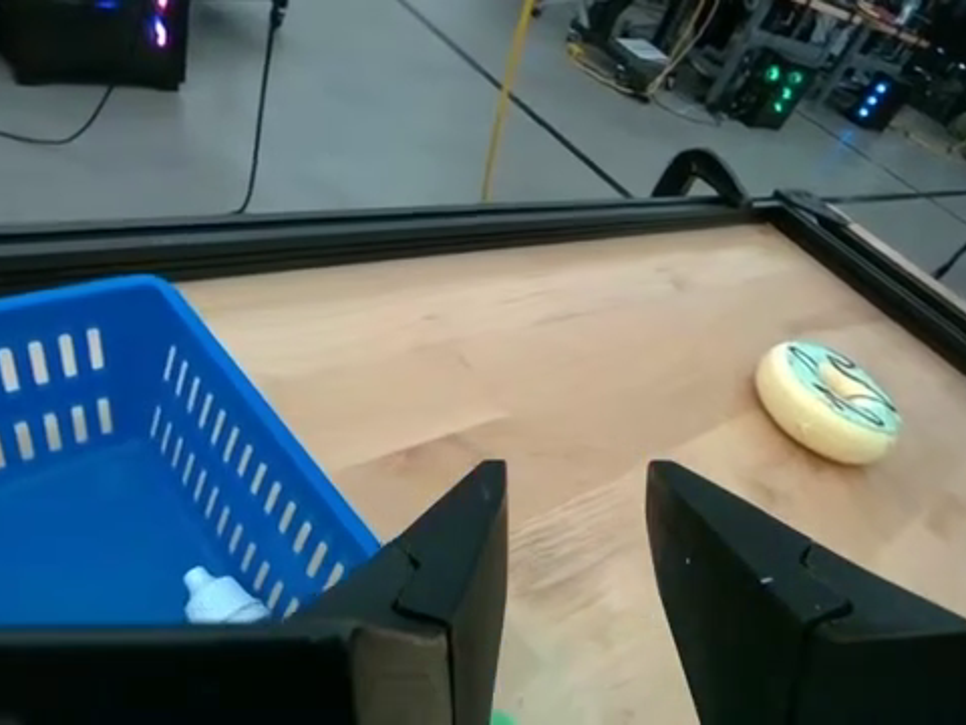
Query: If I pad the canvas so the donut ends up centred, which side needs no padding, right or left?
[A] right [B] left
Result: B
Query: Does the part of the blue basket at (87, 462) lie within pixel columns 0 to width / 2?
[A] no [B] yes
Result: B
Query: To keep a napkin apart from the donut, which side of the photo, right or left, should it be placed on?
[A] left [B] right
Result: A
